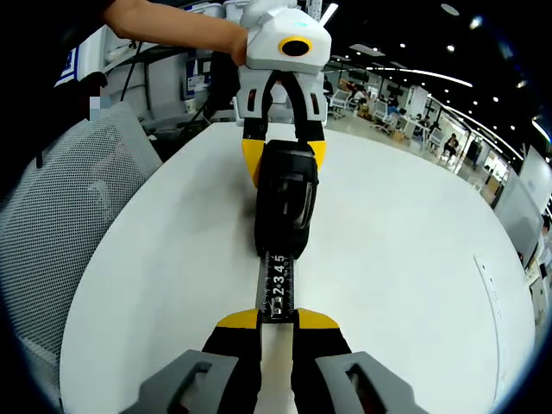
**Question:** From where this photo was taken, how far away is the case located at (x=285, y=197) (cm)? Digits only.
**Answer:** 13

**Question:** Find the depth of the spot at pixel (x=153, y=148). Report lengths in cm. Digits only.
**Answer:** 27

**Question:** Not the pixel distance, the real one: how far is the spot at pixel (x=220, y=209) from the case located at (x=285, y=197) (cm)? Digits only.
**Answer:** 10

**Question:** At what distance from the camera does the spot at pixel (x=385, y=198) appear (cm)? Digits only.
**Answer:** 25

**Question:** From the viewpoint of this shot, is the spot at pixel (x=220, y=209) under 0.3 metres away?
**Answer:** Yes

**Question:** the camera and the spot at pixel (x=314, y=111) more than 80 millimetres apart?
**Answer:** Yes

